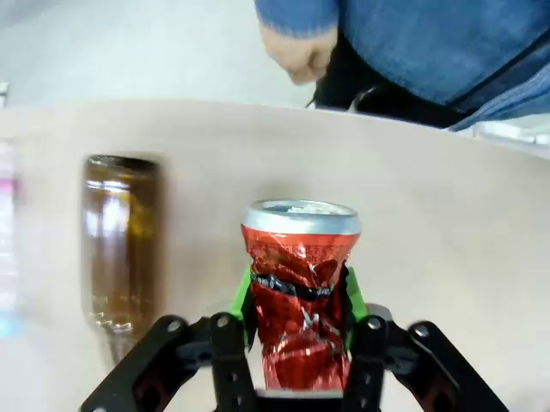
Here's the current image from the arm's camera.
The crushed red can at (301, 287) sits 11.9 cm from the camera.
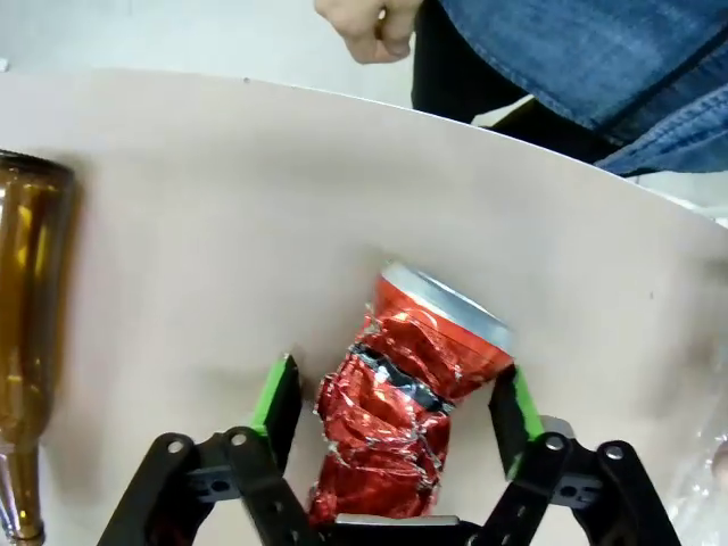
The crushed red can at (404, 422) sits 12.1 cm from the camera.
